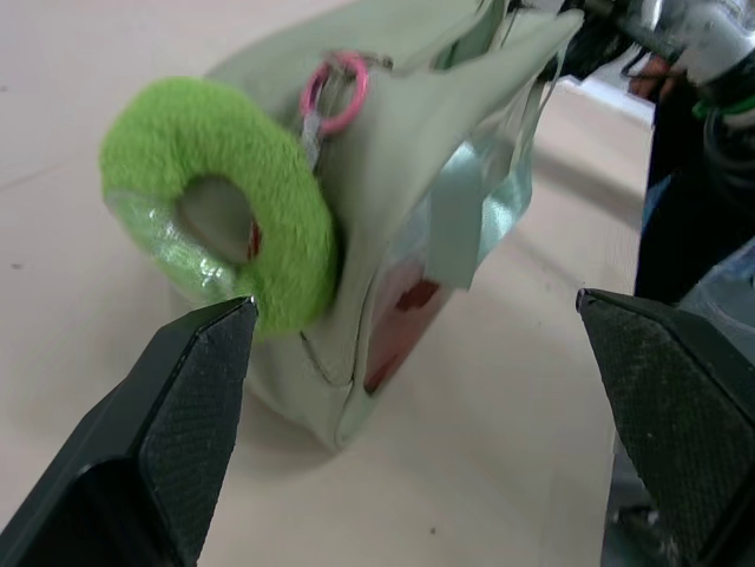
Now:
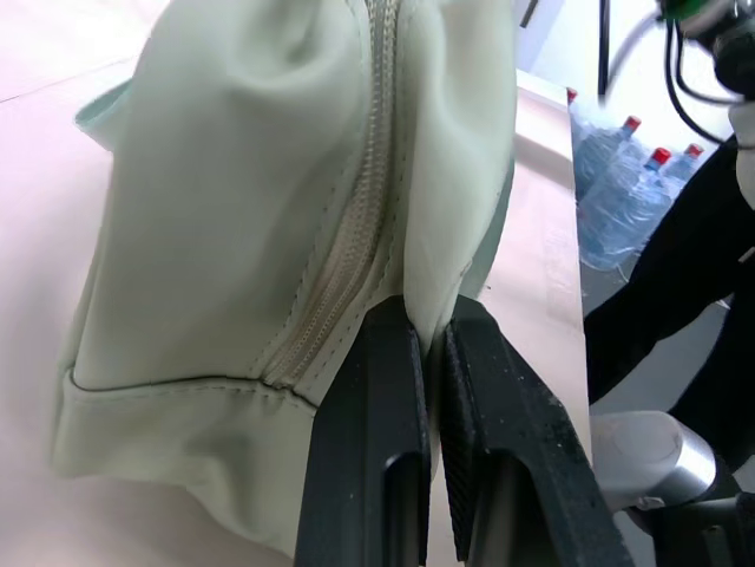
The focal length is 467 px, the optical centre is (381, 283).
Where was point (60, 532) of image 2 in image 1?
hidden
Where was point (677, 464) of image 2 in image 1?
hidden
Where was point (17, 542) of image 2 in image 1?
hidden
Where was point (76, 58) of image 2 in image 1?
hidden
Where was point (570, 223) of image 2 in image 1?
[614, 246]
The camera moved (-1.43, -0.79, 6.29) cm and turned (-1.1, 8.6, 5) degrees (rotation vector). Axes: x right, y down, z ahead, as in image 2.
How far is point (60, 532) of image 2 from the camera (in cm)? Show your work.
Match in image 1: hidden, so can't triangulate
Depth: about 13.0 cm
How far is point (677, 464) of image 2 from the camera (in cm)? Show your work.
Match in image 1: hidden, so can't triangulate
Depth: about 38.4 cm
